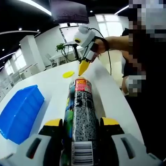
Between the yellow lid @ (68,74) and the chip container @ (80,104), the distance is 0.326m.
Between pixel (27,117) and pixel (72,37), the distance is 0.884m.
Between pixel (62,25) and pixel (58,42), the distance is 1.225m.
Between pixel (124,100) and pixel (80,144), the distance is 0.172m.
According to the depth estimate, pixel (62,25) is 3.285m from the camera.
